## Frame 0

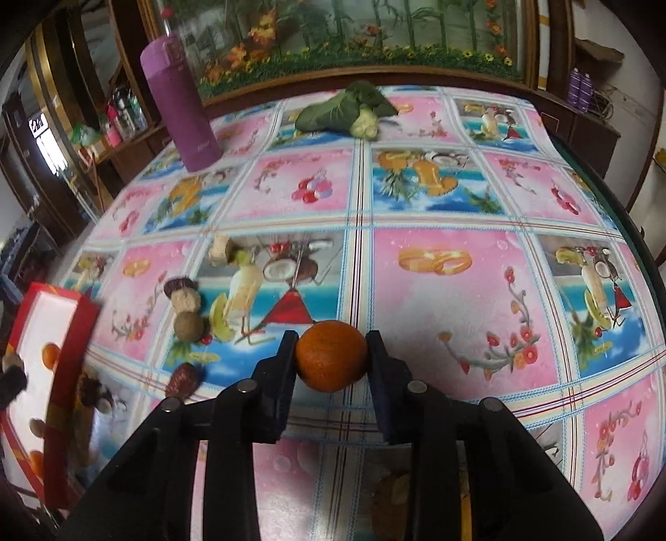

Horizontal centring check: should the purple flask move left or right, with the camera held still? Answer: right
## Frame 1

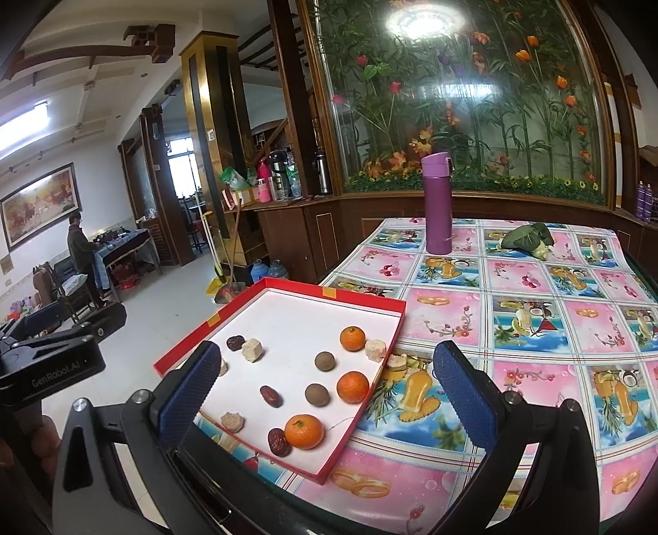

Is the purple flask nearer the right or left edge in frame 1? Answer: right
